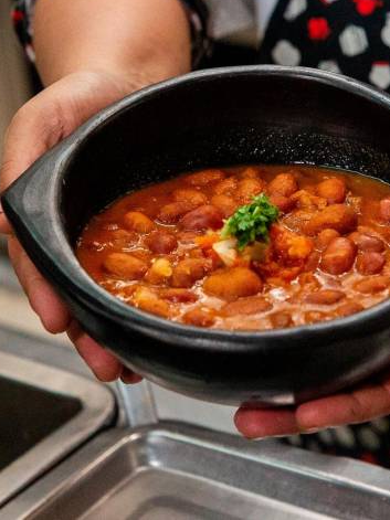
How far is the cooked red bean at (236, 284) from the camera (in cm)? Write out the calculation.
Edges: (203, 290), (261, 279)
Physical size ≈ 2.0 cm
Size in the image = √((261 − 203)² + (290 − 279)²) = 59 px
Focal length ≈ 1630 px
Depth = focal length × physical size / size in the image = 1630 × 2.0 / 59 = 55.3 cm
